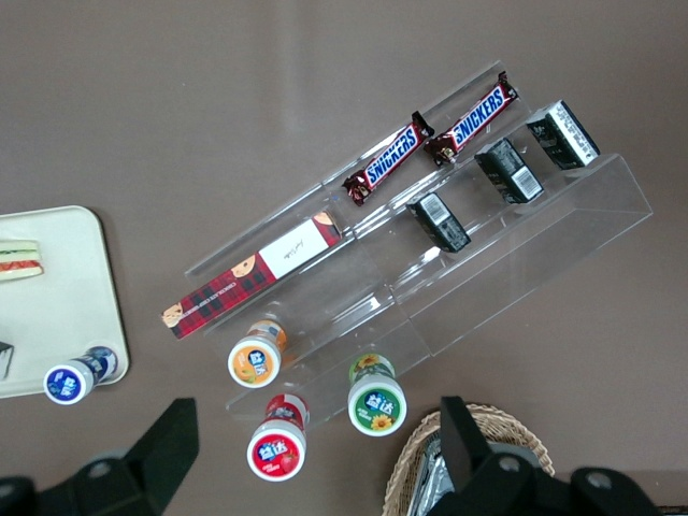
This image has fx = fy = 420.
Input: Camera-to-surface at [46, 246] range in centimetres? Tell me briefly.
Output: The surface at [46, 246] sits about 59.4 centimeters away.
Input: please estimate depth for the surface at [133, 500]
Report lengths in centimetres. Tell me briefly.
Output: I'd say 8.8 centimeters.
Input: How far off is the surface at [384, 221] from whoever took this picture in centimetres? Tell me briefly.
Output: Around 58.5 centimeters.
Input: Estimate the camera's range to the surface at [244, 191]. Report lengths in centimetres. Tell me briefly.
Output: That's 58.7 centimeters.
